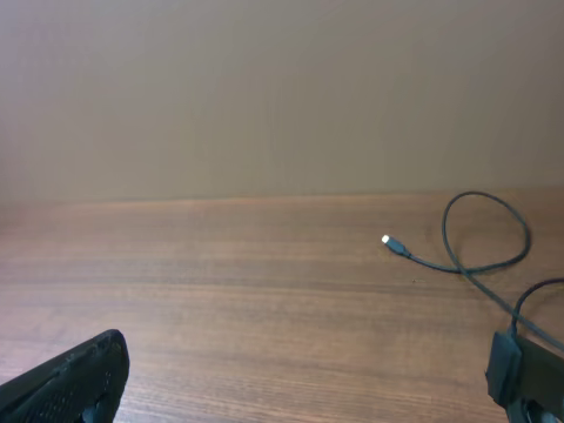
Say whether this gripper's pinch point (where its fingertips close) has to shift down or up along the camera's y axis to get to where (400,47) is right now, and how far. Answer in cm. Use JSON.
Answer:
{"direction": "up", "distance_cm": 24.6}

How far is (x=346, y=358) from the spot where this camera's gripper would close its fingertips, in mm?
245

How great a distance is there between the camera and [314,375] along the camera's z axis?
310 millimetres

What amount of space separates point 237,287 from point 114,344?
0.350 metres

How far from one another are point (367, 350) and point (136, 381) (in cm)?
20.2

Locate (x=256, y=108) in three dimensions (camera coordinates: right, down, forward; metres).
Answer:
(-0.036, -0.155, 0.578)

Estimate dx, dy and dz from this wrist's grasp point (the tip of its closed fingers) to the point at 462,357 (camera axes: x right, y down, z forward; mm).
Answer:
(137, 83, 200)

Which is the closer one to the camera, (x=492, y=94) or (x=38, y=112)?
(x=492, y=94)

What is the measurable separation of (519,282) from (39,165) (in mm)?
825

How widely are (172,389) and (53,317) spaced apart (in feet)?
0.693

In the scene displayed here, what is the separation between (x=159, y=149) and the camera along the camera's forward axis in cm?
66.7

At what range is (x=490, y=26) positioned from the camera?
436 mm

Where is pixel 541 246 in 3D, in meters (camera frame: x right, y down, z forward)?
(0.286, 0.038, 0.395)

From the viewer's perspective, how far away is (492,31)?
0.437 m

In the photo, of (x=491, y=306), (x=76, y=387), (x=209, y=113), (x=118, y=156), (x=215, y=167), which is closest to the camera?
(x=76, y=387)

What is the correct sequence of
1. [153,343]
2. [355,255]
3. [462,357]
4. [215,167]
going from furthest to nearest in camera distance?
1. [215,167]
2. [355,255]
3. [153,343]
4. [462,357]

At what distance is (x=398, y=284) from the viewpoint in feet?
1.270

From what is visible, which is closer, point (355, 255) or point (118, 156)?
point (355, 255)

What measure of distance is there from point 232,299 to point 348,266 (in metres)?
0.134

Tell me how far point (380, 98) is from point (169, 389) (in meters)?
0.426

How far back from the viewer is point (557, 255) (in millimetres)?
376

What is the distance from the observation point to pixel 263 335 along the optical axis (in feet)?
1.190

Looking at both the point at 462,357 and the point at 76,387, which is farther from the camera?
the point at 462,357

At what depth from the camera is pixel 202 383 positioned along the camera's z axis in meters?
0.327

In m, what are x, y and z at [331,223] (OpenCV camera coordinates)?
(0.071, 0.017, 0.526)

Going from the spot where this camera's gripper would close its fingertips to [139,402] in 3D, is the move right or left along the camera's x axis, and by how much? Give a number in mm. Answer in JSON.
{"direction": "left", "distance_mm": 124}

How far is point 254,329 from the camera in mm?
372
